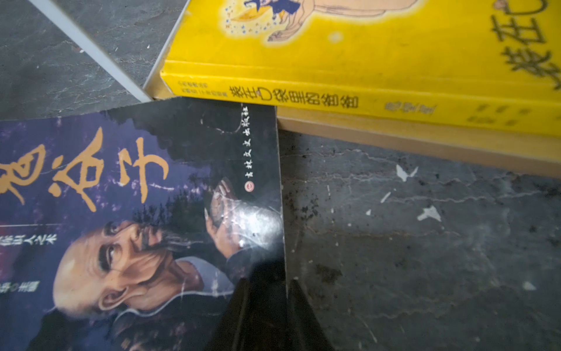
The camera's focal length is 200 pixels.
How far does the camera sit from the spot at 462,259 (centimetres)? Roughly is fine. 10
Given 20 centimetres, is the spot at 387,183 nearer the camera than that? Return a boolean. true
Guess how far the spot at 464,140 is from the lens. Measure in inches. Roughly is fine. 3
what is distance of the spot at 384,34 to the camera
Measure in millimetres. 85
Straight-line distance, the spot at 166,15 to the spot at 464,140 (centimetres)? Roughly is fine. 27
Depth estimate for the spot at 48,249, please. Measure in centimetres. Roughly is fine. 11
